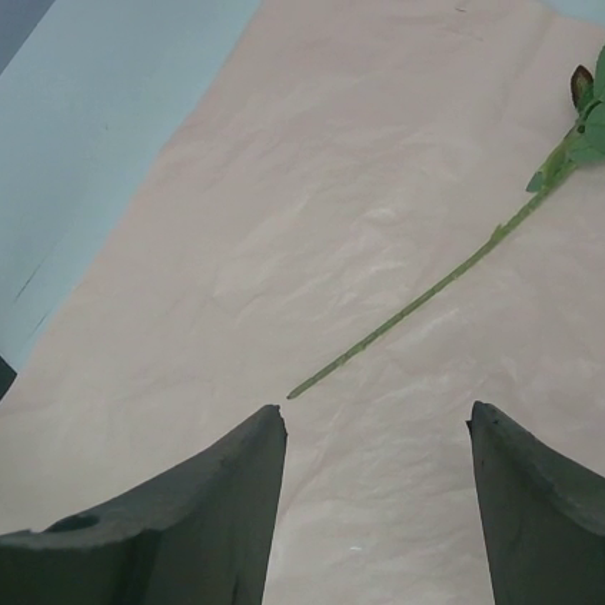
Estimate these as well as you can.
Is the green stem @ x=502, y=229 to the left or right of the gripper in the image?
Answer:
Right.
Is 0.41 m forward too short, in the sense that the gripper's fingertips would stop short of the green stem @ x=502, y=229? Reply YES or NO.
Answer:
NO.
